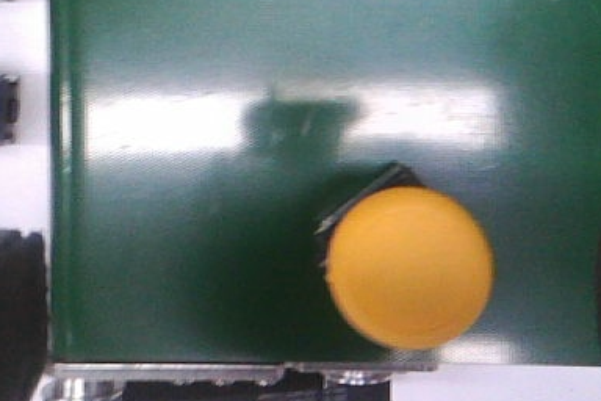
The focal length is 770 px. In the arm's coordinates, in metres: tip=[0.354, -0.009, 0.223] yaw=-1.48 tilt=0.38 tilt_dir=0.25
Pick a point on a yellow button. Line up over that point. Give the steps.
Yellow button: at (410, 257)
Going straight down, the gripper lands at: (330, 260)
Error right in the image ≈ 0.017 m
Error up in the image ≈ 0.001 m
Image right, in the arm's axes = (cos(yaw), sin(yaw)) = (cos(-1.48), sin(-1.48)) = (0.091, -0.996)
Image up, in the arm's axes = (-sin(yaw), cos(yaw)) = (0.996, 0.091)
Move = error right · image right + error up · image up = 0.017 · (0.091, -0.996) + 0.001 · (0.996, 0.091) = (0.003, -0.017) m
Target = tip + move = (0.354, -0.009) + (0.003, -0.017) = (0.357, -0.026) m
Distance to move = √(0.003² + (-0.017)²) = 0.017 m
Lined up before the move (within 0.02 m)? 0.017 < 0.02, so yes
